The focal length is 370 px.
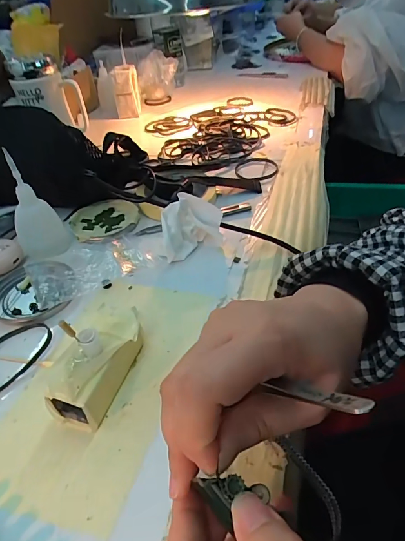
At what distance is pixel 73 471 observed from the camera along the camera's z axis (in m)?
0.23

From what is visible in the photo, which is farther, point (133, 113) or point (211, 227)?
point (133, 113)

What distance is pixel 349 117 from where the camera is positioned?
104.6 cm

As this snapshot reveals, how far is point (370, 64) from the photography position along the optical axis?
2.648 feet

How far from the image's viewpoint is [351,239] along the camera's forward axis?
76.2cm

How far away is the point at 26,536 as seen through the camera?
0.20 m

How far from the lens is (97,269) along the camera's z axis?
361 mm

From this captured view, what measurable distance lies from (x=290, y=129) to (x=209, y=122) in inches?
5.61

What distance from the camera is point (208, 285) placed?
347mm

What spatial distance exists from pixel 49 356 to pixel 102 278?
0.288ft

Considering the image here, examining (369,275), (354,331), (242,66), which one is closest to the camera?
(354,331)

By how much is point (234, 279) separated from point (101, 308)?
0.416 feet

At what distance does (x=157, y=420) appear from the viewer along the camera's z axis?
249 mm

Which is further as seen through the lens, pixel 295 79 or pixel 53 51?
pixel 295 79

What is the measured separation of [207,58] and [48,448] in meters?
1.14

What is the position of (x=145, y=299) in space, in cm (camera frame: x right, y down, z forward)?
(-5.3, 2.7, 34.1)

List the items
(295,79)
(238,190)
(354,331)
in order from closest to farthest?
(354,331), (238,190), (295,79)

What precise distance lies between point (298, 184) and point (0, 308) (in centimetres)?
36.1

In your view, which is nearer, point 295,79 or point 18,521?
point 18,521

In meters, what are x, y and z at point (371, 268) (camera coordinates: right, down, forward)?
(0.101, -0.001, 0.219)

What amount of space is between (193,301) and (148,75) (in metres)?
0.66

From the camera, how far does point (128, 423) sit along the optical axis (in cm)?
24.8

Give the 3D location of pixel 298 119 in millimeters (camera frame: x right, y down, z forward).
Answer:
(173, -271, 656)
